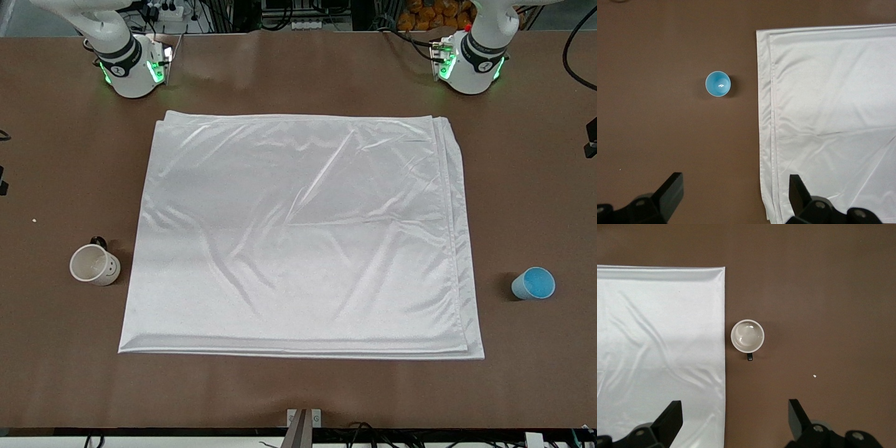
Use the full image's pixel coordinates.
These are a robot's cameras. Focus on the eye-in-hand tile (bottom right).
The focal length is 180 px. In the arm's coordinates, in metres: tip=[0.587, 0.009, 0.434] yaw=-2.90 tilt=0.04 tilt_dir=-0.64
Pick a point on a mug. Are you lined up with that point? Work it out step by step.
Mug: at (747, 336)
Spot straight below the gripper: (746, 343)
Error right in the picture ≈ 0.005 m
Error up in the picture ≈ 0.024 m
Picture right, in the arm's axes = (cos(yaw), sin(yaw)) = (cos(-2.90), sin(-2.90)) = (-0.971, -0.239)
Picture up, in the arm's axes = (-sin(yaw), cos(yaw)) = (0.239, -0.971)
Move = error right × picture right + error up × picture up = 0.005 × (-0.971, -0.239) + 0.024 × (0.239, -0.971) = (0.001, -0.024) m
Target = tip + move = (0.587, 0.009) + (0.001, -0.024) = (0.588, -0.015) m
Length of the move = √(0.001² + (-0.024)²) = 0.024 m
Lined up (within 0.02 m)? 0.024 ≥ 0.02, so no
